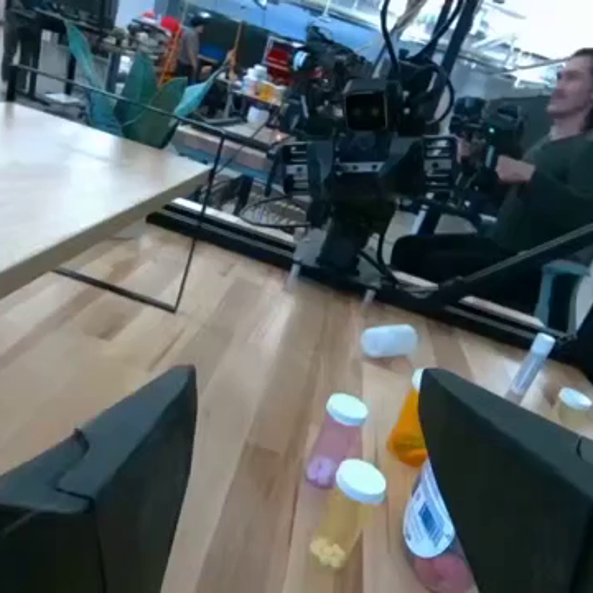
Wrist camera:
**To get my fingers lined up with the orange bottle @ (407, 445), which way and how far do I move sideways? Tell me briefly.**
Close to 9.7 cm right.

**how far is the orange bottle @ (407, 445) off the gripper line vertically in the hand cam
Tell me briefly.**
Shift 19.4 cm down to line up.

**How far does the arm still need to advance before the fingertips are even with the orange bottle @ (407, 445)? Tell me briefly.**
About 25.8 cm.

